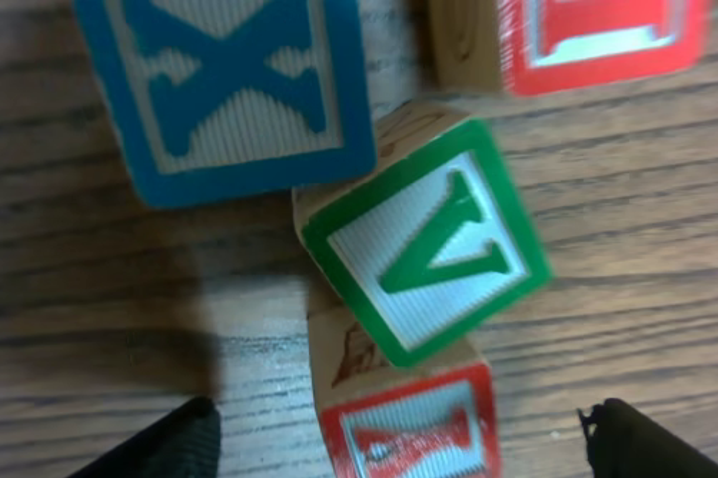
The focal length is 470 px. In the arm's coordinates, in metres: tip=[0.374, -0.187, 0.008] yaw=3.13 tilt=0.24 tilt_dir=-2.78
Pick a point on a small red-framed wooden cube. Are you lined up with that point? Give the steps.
Small red-framed wooden cube: at (405, 417)
Going straight down, the gripper lands at: (397, 423)
Offset right in the image ≈ -0.002 m
Offset up in the image ≈ 0.013 m
Image right, in the arm's axes = (cos(yaw), sin(yaw)) = (cos(3.13), sin(3.13)) = (-1.000, 0.012)
Image up, in the arm's axes = (-sin(yaw), cos(yaw)) = (-0.012, -1.000)
Move = offset right * image right + offset up * image up = -0.002 * (-1.000, 0.012) + 0.013 * (-0.012, -1.000) = (0.002, -0.013) m
Target = tip + move = (0.374, -0.187) + (0.002, -0.013) = (0.376, -0.200) m
Distance to move = sqrt(0.002^2 + (-0.013)^2) = 0.013 m
Lined up (within 0.02 m)? 0.013 < 0.02, so yes
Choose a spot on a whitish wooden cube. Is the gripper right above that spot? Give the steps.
Whitish wooden cube: at (418, 235)
Going straight down, the gripper lands at: (397, 423)
Offset right in the image ≈ -0.001 m
Offset up in the image ≈ 0.045 m
Image right, in the arm's axes = (cos(yaw), sin(yaw)) = (cos(3.13), sin(3.13)) = (-1.000, 0.012)
Image up, in the arm's axes = (-sin(yaw), cos(yaw)) = (-0.012, -1.000)
Move = offset right * image right + offset up * image up = -0.001 * (-1.000, 0.012) + 0.045 * (-0.012, -1.000) = (0.000, -0.045) m
Target = tip + move = (0.374, -0.187) + (0.000, -0.045) = (0.374, -0.232) m
Distance to move = sqrt(0.000^2 + (-0.045)^2) = 0.045 m
Lined up (within 0.02 m)? 0.045 >= 0.02, so no
